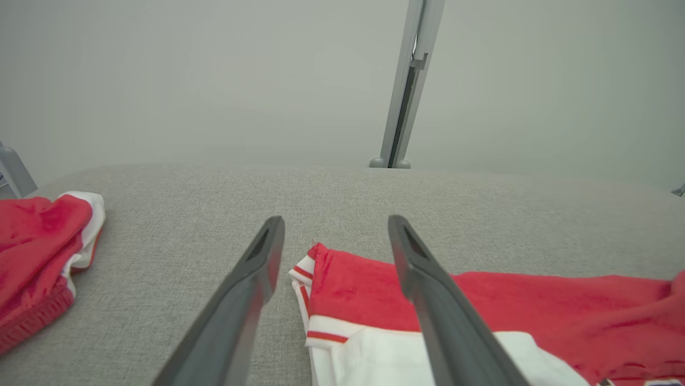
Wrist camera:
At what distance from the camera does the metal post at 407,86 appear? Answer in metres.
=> 0.644 metres
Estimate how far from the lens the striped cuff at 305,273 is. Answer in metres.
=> 0.188 metres
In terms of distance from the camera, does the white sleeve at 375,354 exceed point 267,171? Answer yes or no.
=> No
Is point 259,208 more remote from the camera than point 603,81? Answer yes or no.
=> No
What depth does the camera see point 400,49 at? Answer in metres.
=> 0.583 metres
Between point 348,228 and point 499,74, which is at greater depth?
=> Point 499,74
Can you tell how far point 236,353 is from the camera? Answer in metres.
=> 0.061 metres
